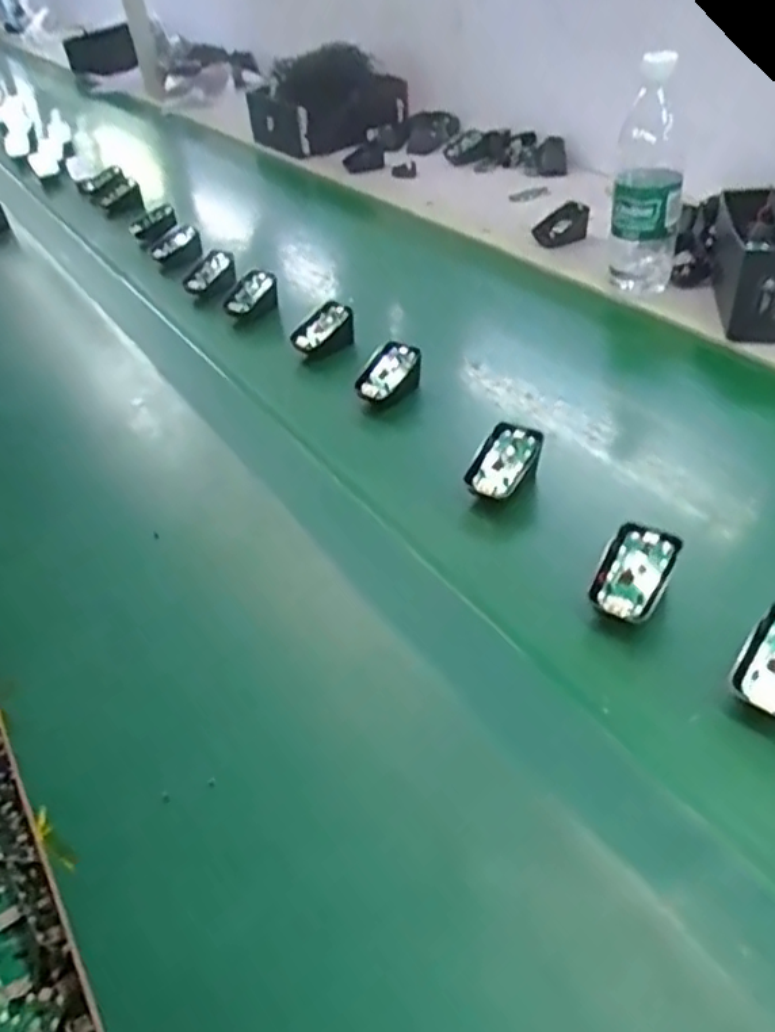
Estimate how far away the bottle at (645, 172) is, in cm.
79.7
